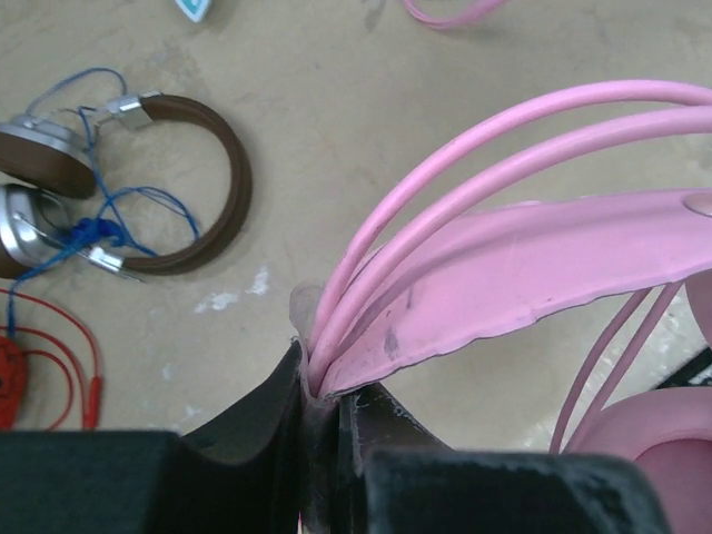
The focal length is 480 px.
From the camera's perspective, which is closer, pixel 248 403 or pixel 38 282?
pixel 248 403

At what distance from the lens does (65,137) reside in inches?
14.63

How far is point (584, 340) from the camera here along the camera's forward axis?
1.176 feet

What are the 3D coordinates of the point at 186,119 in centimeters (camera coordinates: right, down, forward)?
(-14.5, -12.6, 41.0)

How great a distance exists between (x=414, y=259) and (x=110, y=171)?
39.9 cm

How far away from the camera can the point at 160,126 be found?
424mm

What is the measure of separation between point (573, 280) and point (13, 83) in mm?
538

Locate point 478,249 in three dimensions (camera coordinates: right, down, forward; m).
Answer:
(0.027, -0.004, 0.106)

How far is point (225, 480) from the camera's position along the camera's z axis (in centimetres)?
4.5

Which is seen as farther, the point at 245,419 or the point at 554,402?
the point at 554,402

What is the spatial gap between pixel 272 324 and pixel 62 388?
190mm

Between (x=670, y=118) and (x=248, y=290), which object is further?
(x=248, y=290)

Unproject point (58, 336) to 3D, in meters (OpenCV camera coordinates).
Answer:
(-0.256, 0.060, 0.409)

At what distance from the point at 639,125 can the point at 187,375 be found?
37.5 cm

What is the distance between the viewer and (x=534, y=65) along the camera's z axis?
1.281ft

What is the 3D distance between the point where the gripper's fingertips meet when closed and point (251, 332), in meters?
0.256

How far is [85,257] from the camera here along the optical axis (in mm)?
416

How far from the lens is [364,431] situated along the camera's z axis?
0.080 metres

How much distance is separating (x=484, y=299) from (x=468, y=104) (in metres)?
0.335

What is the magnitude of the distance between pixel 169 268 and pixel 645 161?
383 mm

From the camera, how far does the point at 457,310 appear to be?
9.7 cm

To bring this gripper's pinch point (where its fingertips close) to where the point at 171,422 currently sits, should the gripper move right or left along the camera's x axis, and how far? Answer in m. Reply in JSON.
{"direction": "left", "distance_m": 0.144}

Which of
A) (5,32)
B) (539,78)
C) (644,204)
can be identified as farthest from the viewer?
(5,32)

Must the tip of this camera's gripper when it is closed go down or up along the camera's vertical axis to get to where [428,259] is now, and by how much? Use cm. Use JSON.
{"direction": "up", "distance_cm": 2.8}

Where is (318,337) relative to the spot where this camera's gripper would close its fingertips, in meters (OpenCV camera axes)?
(-0.002, -0.010, -0.037)

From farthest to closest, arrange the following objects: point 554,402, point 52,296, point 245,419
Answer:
point 52,296 > point 554,402 > point 245,419

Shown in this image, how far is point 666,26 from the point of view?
0.381m
